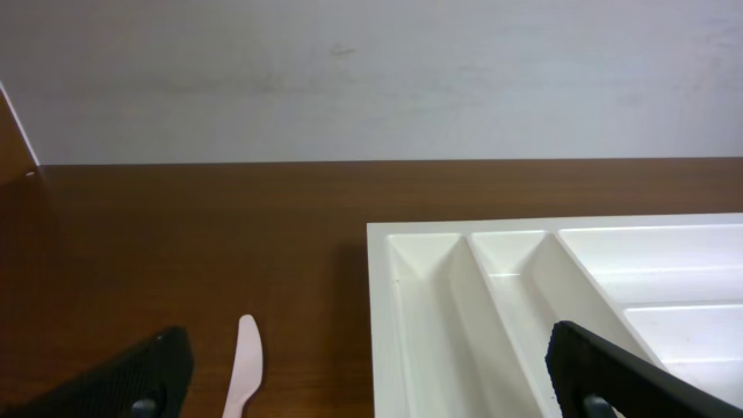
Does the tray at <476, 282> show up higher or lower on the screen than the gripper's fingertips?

higher

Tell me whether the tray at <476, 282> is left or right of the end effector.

right

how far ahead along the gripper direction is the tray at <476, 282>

18.5 centimeters

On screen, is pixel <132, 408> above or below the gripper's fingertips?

below

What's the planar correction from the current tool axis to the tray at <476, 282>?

8.6 centimeters right, 12.0 centimeters down

